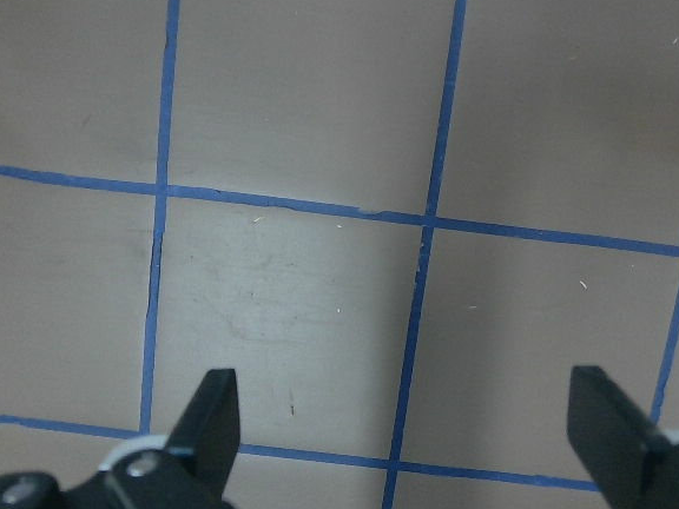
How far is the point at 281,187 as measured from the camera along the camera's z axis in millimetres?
493

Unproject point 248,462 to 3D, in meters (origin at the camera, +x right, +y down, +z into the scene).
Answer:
(-0.088, 0.201, 0.540)

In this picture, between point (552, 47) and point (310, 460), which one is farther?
point (310, 460)

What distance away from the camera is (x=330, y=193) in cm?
49.2

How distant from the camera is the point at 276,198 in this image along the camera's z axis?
0.494 metres

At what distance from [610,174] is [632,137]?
3.7 cm

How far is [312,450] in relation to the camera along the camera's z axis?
1.759 feet

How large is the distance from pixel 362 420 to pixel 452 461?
97mm

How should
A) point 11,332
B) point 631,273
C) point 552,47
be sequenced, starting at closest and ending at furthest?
point 552,47 < point 631,273 < point 11,332

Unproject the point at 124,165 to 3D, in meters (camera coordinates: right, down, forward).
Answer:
(-0.190, -0.079, 0.494)

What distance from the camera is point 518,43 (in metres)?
0.462

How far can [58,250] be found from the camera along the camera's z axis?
0.510 m

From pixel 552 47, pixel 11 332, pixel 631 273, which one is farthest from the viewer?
pixel 11 332

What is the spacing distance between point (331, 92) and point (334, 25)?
5.6 cm

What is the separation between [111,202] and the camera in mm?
501

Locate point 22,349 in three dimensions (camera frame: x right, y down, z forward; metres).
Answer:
(-0.295, 0.089, 0.529)

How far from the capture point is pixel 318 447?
53.5 cm

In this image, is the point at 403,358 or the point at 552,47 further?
the point at 403,358

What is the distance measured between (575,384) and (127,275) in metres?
0.452

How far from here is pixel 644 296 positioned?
0.496 metres

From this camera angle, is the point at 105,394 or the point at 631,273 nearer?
the point at 631,273

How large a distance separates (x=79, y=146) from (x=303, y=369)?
283 millimetres

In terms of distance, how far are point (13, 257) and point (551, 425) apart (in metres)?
0.524
